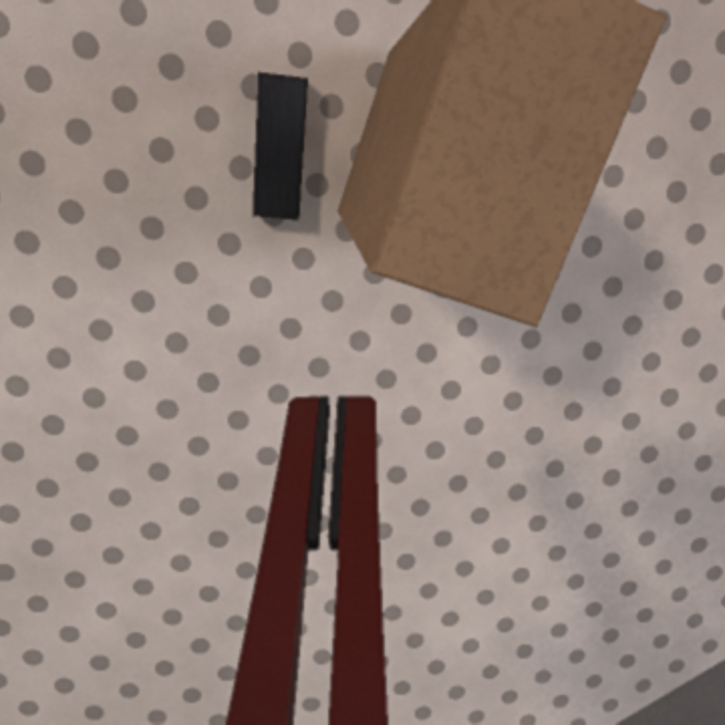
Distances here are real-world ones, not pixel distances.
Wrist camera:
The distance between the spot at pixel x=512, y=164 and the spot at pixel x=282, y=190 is 16 cm.
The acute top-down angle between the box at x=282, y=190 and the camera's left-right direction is 85°.
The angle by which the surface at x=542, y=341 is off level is 0°.
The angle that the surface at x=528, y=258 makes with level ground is 0°.
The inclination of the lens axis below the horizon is 72°.
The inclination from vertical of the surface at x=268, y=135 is 89°.
